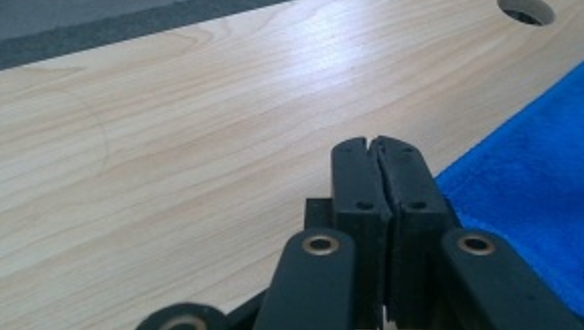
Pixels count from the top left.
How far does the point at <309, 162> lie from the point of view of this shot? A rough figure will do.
236 millimetres
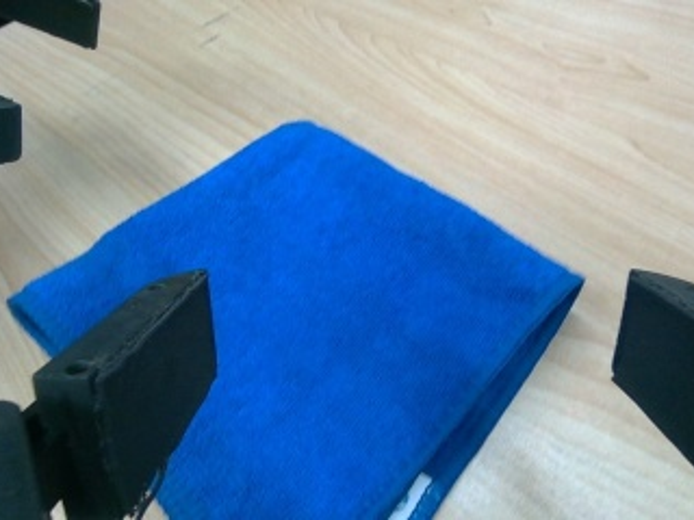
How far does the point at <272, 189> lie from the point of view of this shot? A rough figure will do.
202 millimetres
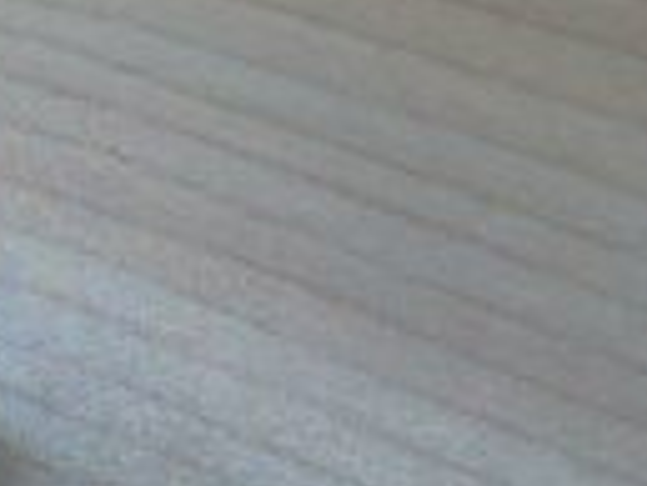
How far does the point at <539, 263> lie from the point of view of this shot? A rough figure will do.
109 millimetres
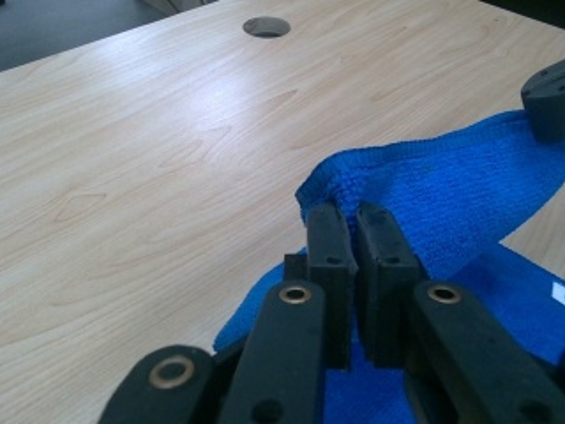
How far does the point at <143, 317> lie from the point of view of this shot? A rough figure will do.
192 millimetres
